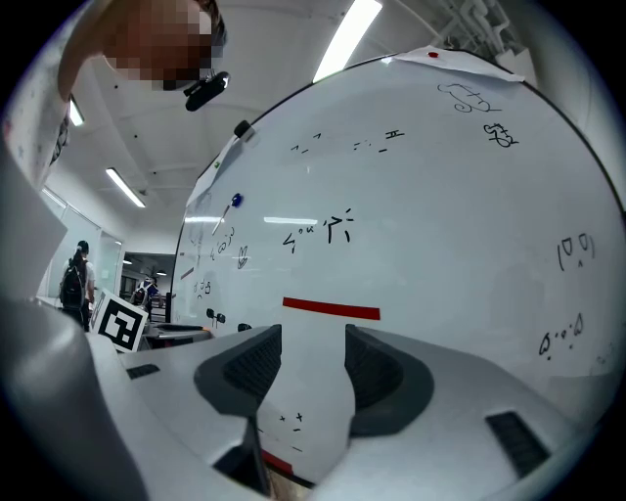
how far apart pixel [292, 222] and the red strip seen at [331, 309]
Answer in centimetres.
Roughly 11.6 cm

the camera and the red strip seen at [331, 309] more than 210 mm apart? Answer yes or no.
No

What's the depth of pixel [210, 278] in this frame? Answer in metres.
Roughly 0.270 m

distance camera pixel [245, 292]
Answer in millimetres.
Roughly 204 mm

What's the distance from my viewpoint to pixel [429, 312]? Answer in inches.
Roughly 3.7 in

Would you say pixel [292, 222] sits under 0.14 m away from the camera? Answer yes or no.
No

